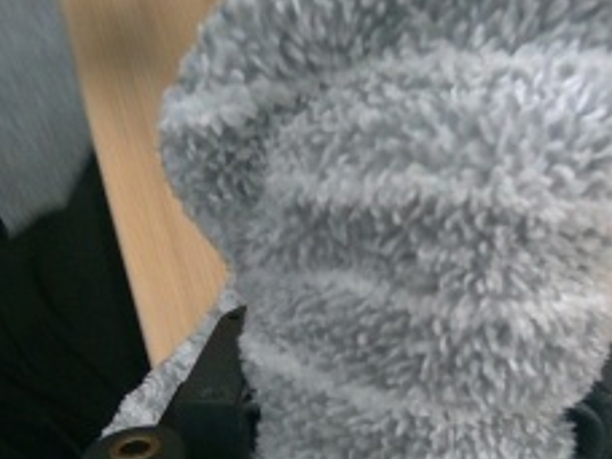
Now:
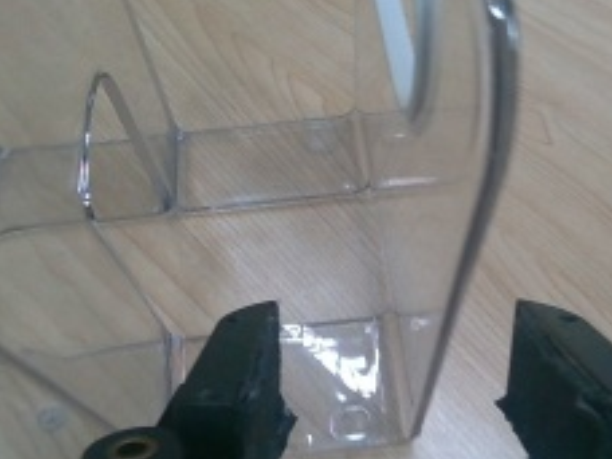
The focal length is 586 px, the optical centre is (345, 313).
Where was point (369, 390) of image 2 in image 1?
out of view
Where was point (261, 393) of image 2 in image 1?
on the gripper
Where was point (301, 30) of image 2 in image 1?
out of view
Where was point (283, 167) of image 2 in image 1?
out of view
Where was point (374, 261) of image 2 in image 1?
out of view
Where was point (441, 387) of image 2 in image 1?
out of view
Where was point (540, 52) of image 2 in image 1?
out of view
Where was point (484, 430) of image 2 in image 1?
out of view
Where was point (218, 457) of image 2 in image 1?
on the gripper
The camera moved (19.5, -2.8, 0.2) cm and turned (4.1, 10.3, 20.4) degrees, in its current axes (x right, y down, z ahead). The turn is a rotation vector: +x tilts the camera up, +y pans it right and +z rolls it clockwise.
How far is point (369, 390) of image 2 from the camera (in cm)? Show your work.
Same point in image 1: out of view, so can't triangulate
Depth by eye ≈ 19.8 cm
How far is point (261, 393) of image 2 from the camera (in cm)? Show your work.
Same point in image 1: it moves with the camera, so can't triangulate
Depth by eye ≈ 8.2 cm
